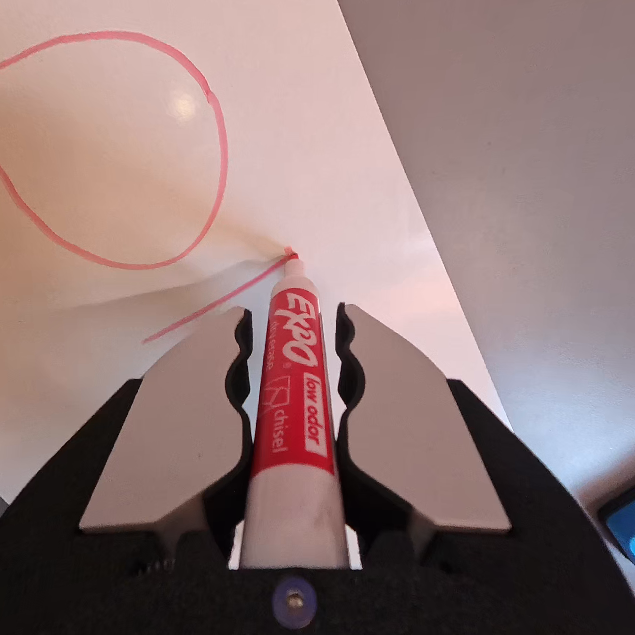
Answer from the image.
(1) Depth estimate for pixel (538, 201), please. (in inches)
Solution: 6.4
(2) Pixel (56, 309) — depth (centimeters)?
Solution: 15.1
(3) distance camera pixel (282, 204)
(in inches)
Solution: 5.9
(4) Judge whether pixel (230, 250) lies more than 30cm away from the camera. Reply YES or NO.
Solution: NO
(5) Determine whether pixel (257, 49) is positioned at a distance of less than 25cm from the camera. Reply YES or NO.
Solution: YES
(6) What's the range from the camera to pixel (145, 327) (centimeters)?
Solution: 15.7
